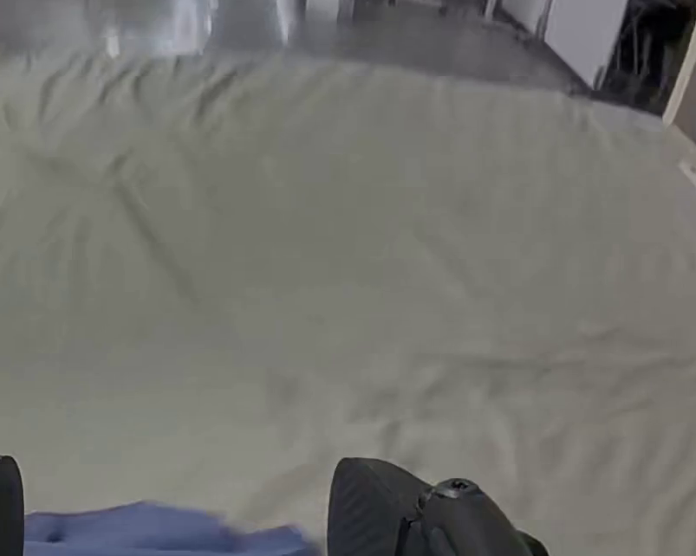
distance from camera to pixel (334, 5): 290.7 cm
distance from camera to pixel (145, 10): 281.1 cm
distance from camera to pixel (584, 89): 285.1 cm
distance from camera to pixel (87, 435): 34.9 cm
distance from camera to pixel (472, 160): 84.0 cm
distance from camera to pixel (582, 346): 57.1 cm
